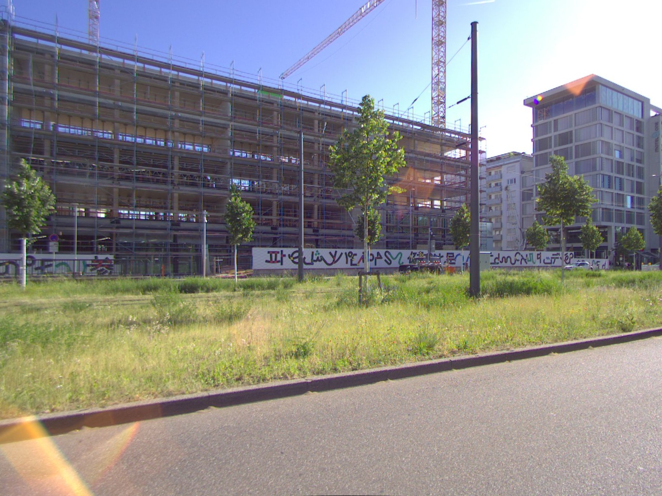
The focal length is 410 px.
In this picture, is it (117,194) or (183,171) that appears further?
(183,171)

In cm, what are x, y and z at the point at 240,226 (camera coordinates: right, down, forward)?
(-553, -125, 2533)

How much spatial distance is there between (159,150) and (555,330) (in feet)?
141

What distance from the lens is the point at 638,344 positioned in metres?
6.39

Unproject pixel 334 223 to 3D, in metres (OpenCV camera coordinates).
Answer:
(0.60, -3.23, 56.97)

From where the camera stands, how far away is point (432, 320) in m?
7.36

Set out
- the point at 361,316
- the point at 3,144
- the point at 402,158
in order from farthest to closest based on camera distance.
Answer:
the point at 3,144 → the point at 402,158 → the point at 361,316

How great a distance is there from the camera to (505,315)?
822 cm

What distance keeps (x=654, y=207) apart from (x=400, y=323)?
2163 cm

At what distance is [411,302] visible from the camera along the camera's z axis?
1017cm

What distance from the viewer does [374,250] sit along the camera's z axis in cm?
4672

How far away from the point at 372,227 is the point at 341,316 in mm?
21402

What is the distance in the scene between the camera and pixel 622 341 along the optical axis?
682cm

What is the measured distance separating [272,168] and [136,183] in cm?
1474

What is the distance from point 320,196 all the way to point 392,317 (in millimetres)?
44163

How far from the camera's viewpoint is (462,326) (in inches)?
279

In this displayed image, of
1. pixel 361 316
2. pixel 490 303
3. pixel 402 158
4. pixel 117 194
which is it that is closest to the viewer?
pixel 361 316

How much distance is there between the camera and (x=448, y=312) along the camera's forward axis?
877 cm

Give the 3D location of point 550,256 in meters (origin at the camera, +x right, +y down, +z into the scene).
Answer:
(32.15, 1.17, 57.84)

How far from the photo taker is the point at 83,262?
3561 cm

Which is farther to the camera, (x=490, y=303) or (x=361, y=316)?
(x=490, y=303)

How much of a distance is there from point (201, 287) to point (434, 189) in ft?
168

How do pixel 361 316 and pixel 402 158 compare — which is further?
pixel 402 158
